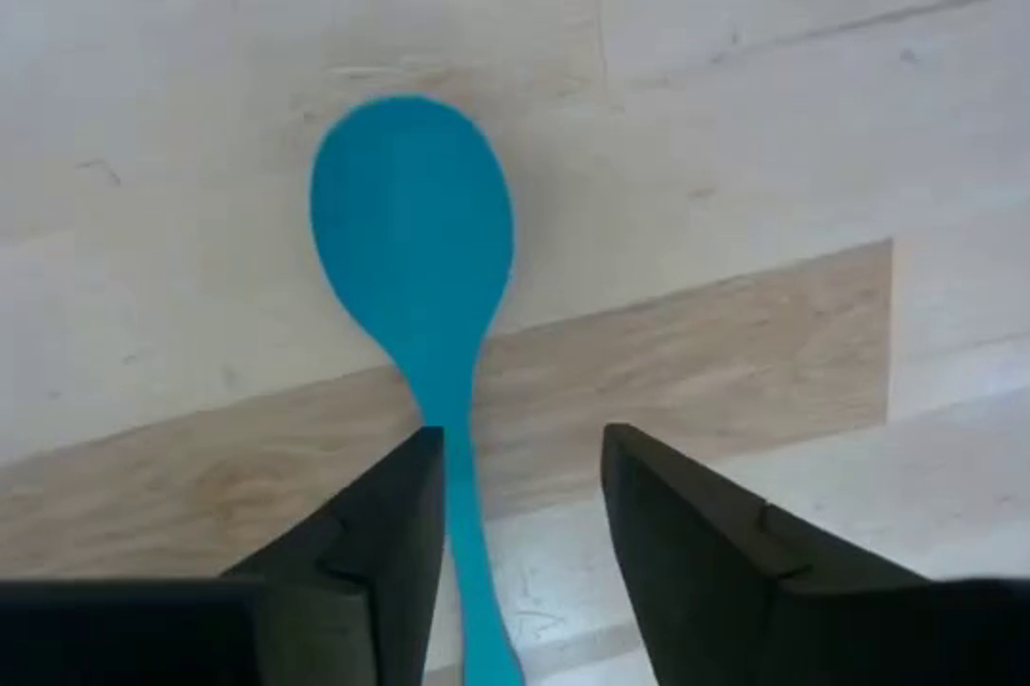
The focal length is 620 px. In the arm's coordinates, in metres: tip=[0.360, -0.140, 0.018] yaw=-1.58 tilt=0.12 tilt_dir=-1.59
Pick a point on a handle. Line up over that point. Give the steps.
Handle: at (465, 526)
Where the gripper would land: (505, 388)
Offset right in the image ≈ -0.010 m
Offset up in the image ≈ -0.035 m
Image right, in the arm's axes = (cos(yaw), sin(yaw)) = (cos(-1.58), sin(-1.58)) = (-0.009, -1.000)
Image up, in the arm's axes = (-sin(yaw), cos(yaw)) = (1.000, -0.009)
Move = offset right × image right + offset up × image up = -0.010 × (-0.009, -1.000) + (-0.035) × (1.000, -0.009) = (-0.035, 0.010) m
Goal = tip + move = (0.360, -0.140) + (-0.035, 0.010) = (0.325, -0.130) m
Distance to move = √((-0.035)² + 0.010²) = 0.036 m
Lined up to begin with (within 0.02 m)? 0.036 ≥ 0.02, so no
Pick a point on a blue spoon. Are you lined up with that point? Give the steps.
Blue spoon: at (409, 201)
Where the gripper would land: (505, 388)
Offset right in the image ≈ -0.019 m
Offset up in the image ≈ 0.041 m
Image right, in the arm's axes = (cos(yaw), sin(yaw)) = (cos(-1.58), sin(-1.58)) = (-0.009, -1.000)
Image up, in the arm's axes = (-sin(yaw), cos(yaw)) = (1.000, -0.009)
Move = offset right × image right + offset up × image up = -0.019 × (-0.009, -1.000) + 0.041 × (1.000, -0.009) = (0.041, 0.019) m
Goal = tip + move = (0.360, -0.140) + (0.041, 0.019) = (0.401, -0.121) m
Distance to move = √(0.041² + 0.019²) = 0.045 m
Lined up (within 0.02 m)? 0.045 ≥ 0.02, so no
